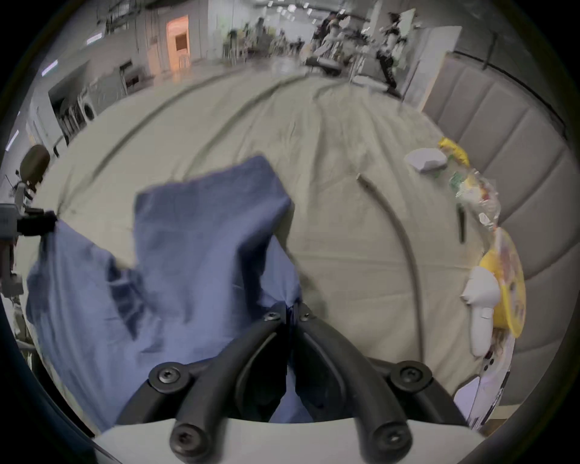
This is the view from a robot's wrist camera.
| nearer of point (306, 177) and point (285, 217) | Point (285, 217) |
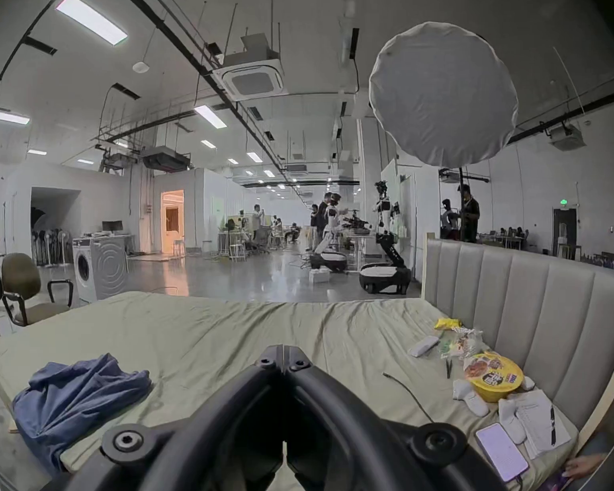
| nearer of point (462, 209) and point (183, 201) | Point (462, 209) |
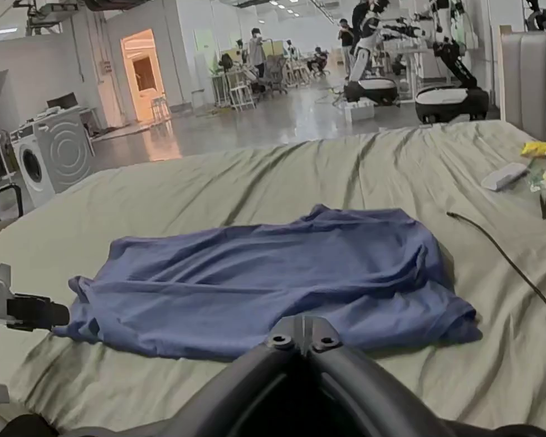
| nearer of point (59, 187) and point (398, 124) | Point (59, 187) |
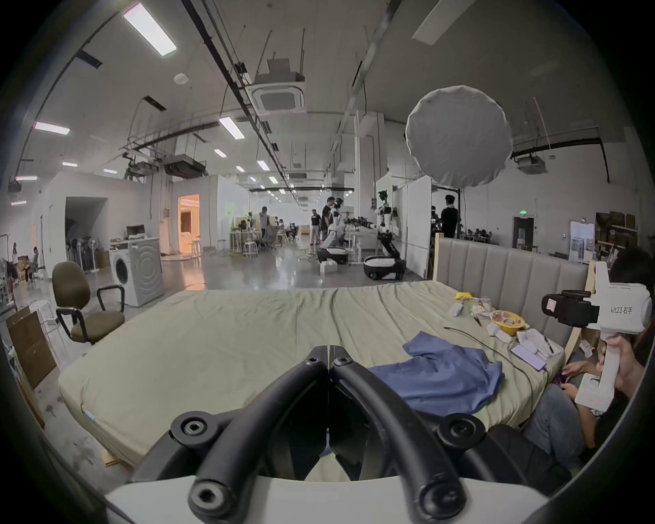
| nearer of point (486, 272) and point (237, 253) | Point (486, 272) |
